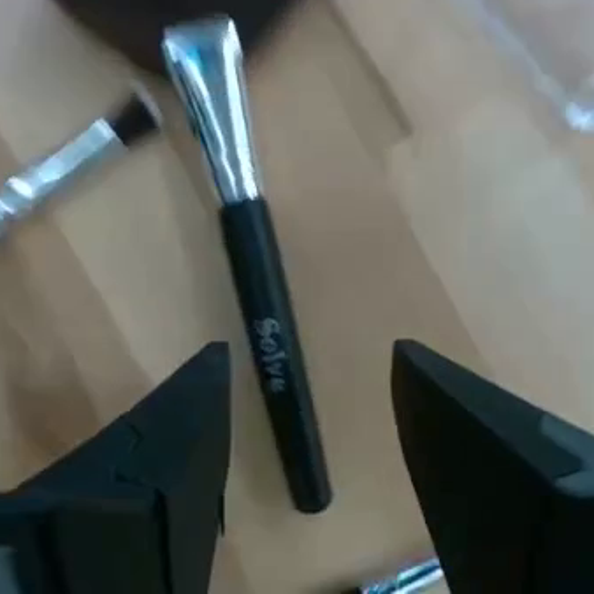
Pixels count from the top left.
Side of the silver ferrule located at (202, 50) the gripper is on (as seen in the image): right
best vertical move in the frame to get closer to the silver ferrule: up
